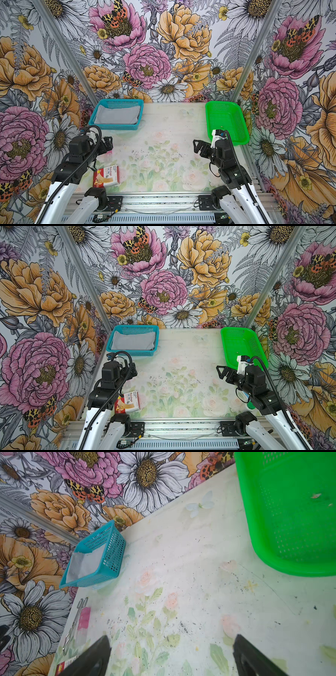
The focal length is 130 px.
Give the straight-line distance between the green basket at (x=296, y=519) and the tool tip. I need it in centimetres. Answer: The separation between the fingertips and the green basket at (x=296, y=519) measures 35.3 centimetres.
